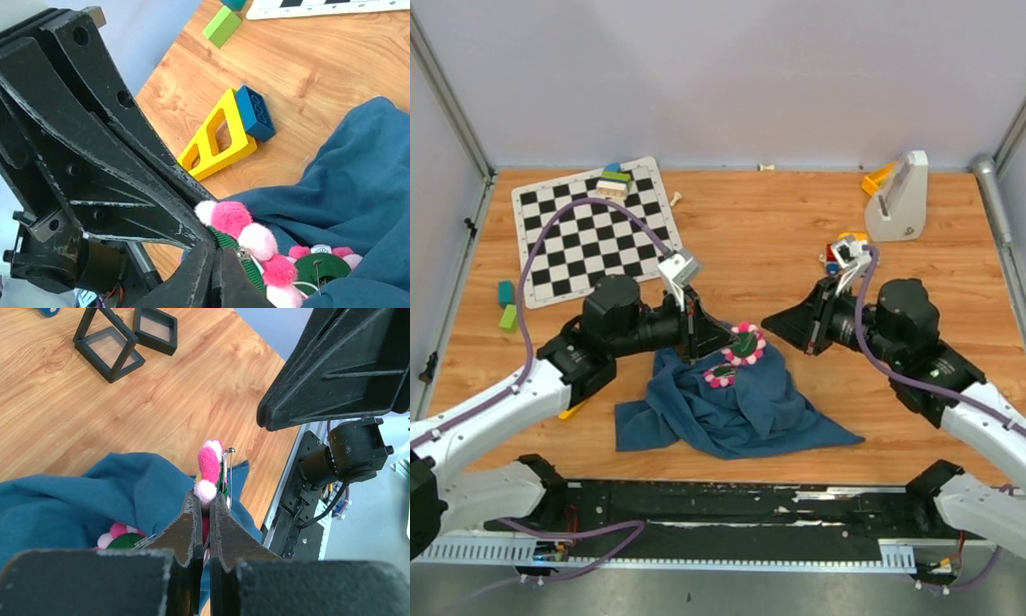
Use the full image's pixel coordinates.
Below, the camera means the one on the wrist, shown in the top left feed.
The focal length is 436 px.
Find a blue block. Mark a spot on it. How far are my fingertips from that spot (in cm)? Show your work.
Where the fingertips would meet: pixel (214, 252), depth ~ 14.9 cm
Blue block: pixel (254, 112), depth ~ 48.7 cm
Forward = object depth - fingertip depth = 48.7 - 14.9 = 33.8 cm
Right of the fingertips ~ 3.1 cm
Down from the fingertips ~ -11.4 cm
Total distance = sqrt(forward**2 + right**2 + down**2) = sqrt(33.8**2 + 3.1**2 + (-11.4)**2) = 35.8 cm
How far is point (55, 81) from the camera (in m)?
0.180
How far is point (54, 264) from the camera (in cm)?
47.0
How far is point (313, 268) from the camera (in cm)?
29.2
